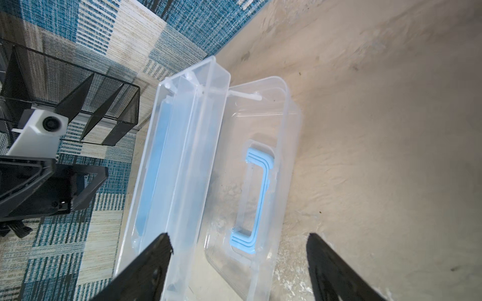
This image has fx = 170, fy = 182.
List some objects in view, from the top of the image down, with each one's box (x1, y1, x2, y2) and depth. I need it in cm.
1. blue woven rug: [0, 0, 268, 301]; 43.1 cm
2. clear plastic box: [190, 77, 302, 301]; 24.6 cm

